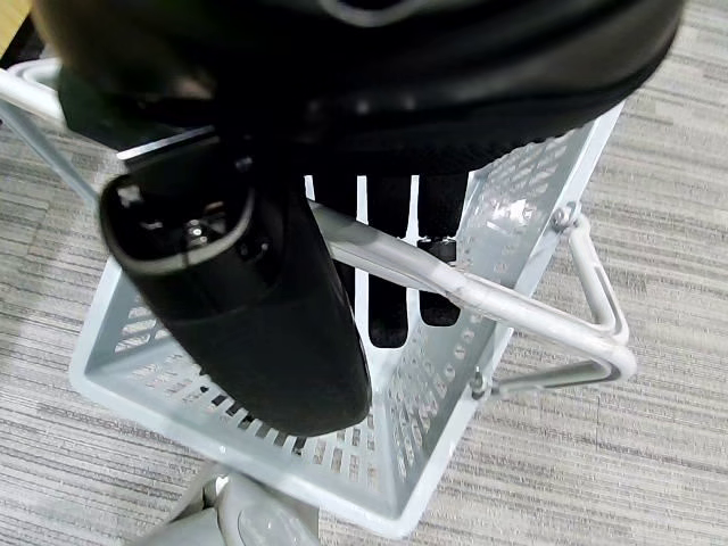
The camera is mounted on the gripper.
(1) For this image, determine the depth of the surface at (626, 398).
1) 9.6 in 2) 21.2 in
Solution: 2)
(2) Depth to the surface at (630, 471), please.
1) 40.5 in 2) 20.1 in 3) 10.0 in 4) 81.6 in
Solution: 2)
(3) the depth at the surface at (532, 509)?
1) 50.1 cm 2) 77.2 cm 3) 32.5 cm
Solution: 1)
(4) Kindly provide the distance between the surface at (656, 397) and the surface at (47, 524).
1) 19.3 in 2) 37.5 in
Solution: 2)
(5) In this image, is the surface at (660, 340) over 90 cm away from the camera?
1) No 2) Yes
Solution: 1)
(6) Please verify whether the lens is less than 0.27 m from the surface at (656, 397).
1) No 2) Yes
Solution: 1)
